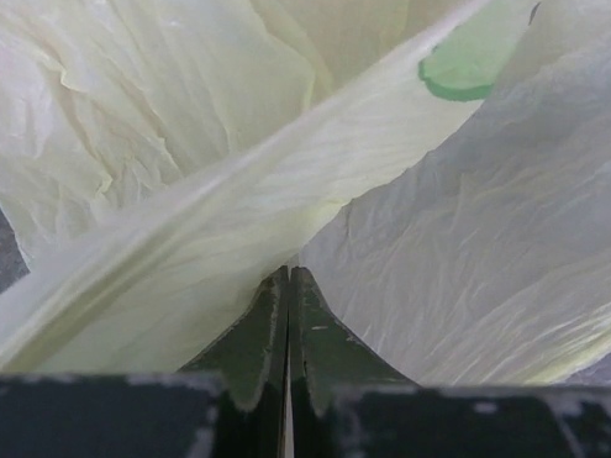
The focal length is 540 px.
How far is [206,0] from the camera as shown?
0.497ft

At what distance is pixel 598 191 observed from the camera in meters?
0.17

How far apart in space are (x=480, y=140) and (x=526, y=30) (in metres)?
0.04

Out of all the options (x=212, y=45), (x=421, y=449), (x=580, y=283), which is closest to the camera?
(x=421, y=449)

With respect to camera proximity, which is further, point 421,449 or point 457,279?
point 457,279

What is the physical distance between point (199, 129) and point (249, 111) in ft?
0.05

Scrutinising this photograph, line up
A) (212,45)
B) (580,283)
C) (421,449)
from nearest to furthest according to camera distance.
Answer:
(421,449), (212,45), (580,283)

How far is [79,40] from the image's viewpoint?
15.0 centimetres

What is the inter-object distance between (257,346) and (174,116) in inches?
3.53

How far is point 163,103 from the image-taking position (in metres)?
0.15

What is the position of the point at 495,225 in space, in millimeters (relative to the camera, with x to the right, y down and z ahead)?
(62, -1, 174)

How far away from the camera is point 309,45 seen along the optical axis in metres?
0.16

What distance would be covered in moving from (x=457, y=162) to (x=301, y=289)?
0.257 feet

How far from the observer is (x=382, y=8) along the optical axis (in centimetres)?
15.8

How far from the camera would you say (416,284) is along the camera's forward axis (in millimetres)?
176

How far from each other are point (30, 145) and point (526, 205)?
0.505 feet

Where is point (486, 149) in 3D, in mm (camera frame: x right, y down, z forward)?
(59, -26, 173)

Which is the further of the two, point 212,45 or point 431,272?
point 431,272

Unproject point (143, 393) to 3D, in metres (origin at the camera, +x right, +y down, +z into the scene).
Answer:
(-0.010, 0.010, 0.033)

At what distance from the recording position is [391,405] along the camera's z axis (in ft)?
0.11

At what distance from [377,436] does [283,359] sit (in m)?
0.06

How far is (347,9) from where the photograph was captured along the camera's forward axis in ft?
0.52

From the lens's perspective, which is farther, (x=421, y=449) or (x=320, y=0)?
(x=320, y=0)
